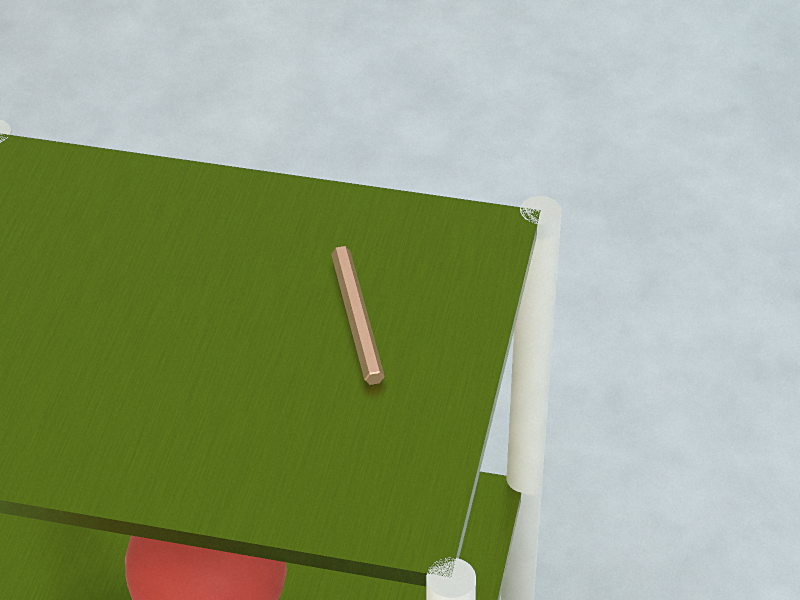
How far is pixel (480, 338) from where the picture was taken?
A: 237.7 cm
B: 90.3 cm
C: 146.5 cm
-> B
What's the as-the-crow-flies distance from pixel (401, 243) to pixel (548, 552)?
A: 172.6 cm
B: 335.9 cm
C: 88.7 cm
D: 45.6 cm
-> D
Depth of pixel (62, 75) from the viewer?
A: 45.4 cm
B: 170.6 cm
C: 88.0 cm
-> B
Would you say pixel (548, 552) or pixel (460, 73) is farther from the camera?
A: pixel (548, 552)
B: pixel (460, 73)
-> B
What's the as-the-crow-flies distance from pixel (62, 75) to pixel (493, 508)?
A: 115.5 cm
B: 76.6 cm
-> B
